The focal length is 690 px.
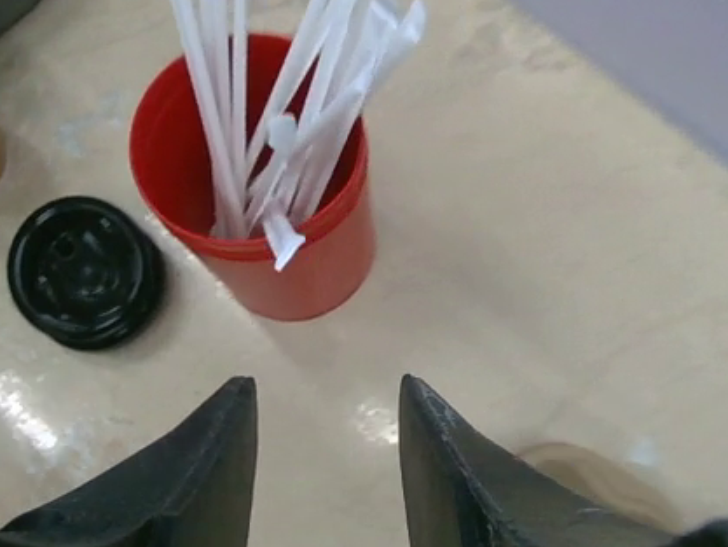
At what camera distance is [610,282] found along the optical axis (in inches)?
17.27

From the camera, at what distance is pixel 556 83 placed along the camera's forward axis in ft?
1.564

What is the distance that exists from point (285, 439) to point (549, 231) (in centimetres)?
21.3

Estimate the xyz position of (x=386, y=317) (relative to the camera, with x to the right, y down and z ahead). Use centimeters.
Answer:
(1.4, 2.8, 43.7)

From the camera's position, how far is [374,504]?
407mm

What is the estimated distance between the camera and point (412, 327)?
1.427 feet

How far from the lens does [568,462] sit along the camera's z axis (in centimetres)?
35.5

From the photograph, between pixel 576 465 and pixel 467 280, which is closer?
pixel 576 465

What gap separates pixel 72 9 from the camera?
506mm

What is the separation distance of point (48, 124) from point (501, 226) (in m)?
0.324

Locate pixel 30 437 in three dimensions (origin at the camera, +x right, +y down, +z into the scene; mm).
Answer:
(-213, 105, 424)

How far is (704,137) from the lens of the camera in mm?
455

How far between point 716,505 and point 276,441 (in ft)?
0.862

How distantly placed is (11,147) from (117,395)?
0.647 ft

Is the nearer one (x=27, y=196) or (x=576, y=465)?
(x=576, y=465)

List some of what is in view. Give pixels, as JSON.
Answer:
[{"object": "red straw cup", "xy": [267, 212]}]

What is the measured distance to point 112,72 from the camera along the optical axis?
0.491 meters

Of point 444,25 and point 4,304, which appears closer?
point 4,304
